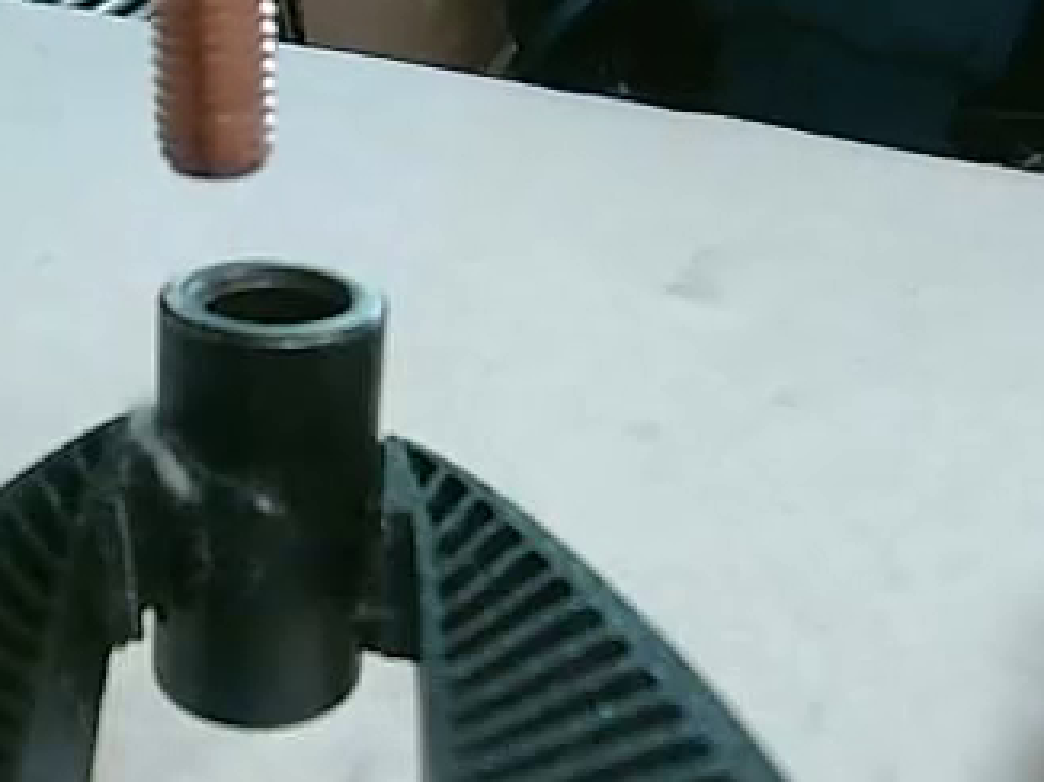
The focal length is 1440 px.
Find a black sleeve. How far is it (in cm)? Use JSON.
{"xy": [270, 482], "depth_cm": 12.9}
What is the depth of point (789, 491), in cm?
30.3
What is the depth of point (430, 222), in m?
0.41
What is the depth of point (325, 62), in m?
0.51
